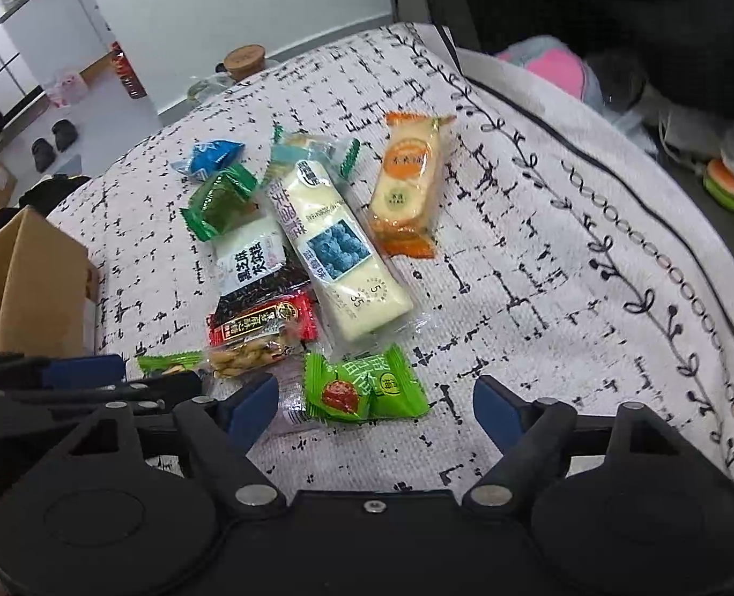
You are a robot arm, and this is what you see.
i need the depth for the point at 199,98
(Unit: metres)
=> Approx. 1.048 metres.
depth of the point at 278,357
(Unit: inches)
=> Approx. 8.5 inches.
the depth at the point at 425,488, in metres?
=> Approx. 0.178 metres.
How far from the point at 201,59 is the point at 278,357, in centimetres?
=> Approx. 134.0 centimetres.
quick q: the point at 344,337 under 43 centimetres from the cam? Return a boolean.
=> True
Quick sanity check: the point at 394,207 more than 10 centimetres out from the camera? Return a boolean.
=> True
